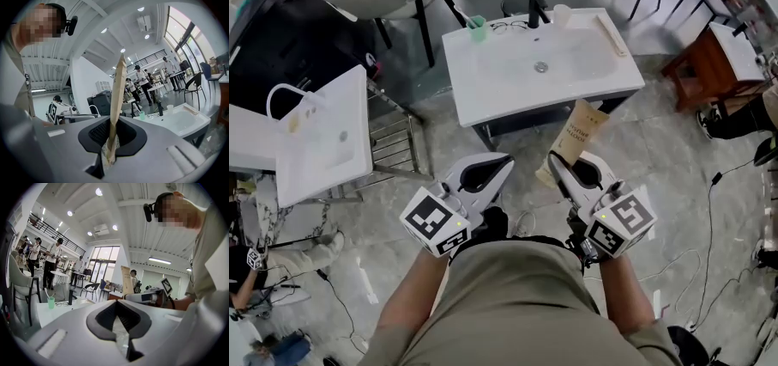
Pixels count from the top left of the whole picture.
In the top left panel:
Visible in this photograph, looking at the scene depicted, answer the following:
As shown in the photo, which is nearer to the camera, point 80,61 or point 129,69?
point 80,61

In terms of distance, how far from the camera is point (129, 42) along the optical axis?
411.8 cm

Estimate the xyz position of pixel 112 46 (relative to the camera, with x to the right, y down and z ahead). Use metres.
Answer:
(-0.212, -4.053, 4.267)

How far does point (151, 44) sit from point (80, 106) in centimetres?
732.8

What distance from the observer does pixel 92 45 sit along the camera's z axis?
3722 mm

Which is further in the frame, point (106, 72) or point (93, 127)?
point (106, 72)

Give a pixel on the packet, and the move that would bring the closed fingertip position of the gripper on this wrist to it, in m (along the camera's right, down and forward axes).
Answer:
(116, 104), offset (0.010, -0.029, -0.018)

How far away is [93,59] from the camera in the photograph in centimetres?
509.5

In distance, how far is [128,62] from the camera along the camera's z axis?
19.129 feet

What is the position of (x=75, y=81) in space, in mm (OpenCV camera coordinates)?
(-993, -215, 1188)

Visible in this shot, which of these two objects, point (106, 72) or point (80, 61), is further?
point (106, 72)

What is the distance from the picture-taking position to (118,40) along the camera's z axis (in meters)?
3.75

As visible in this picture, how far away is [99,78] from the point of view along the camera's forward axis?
3.36 m

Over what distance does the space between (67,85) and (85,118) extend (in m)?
3.91

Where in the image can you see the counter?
(195, 120)

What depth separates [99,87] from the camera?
2881 millimetres

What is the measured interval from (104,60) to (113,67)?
160.8 cm

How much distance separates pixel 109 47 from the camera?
4.25m

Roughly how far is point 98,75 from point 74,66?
219.2 centimetres
